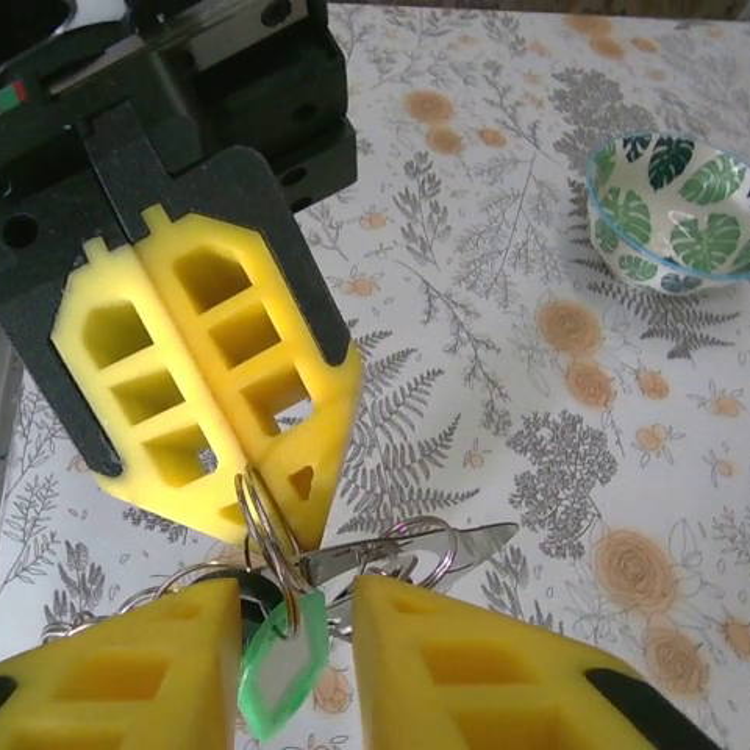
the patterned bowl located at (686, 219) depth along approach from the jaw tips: 341 mm
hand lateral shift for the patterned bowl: right: 268 mm
